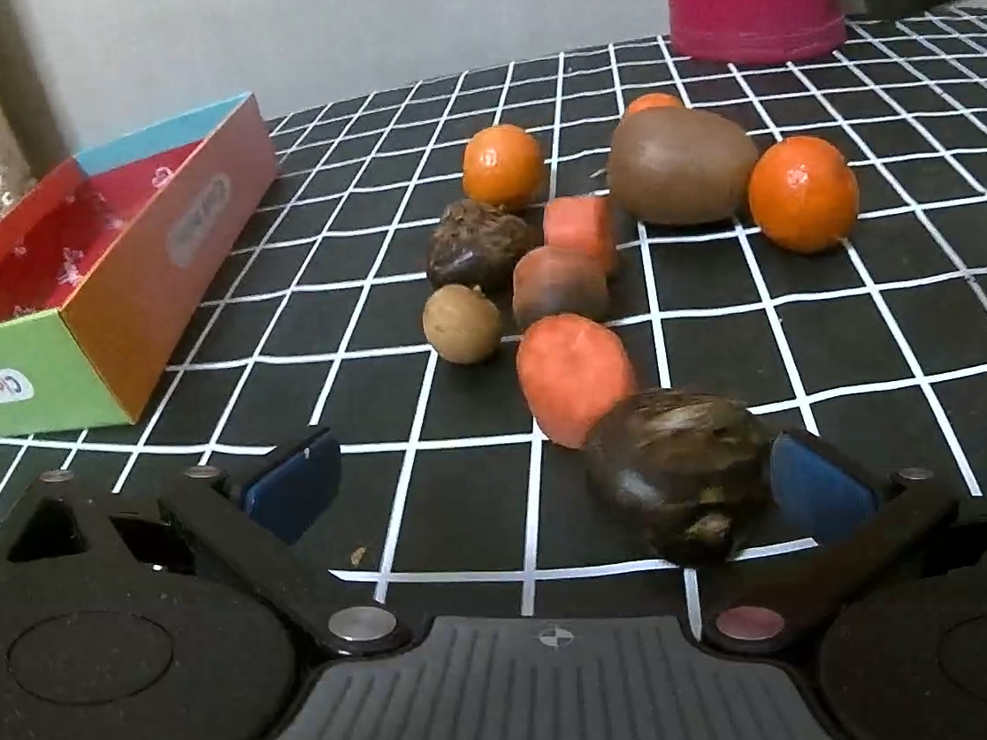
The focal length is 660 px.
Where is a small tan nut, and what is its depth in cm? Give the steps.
Location: (461, 319)
Opposite edges: (423, 324), (501, 324)
Apparent size = 501 - 423 = 78 px
Physical size ≈ 2.5 cm
Distance from the camera = focal length · physical size / apparent size = 660 · 2.5 / 78 = 21.2 cm
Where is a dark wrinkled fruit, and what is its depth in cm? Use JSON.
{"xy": [677, 463], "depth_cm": 13.6}
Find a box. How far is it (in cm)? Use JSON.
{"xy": [58, 324], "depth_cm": 18.6}
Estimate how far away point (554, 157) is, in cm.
34.6
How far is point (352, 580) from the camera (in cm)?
15.5
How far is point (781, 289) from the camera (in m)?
0.222
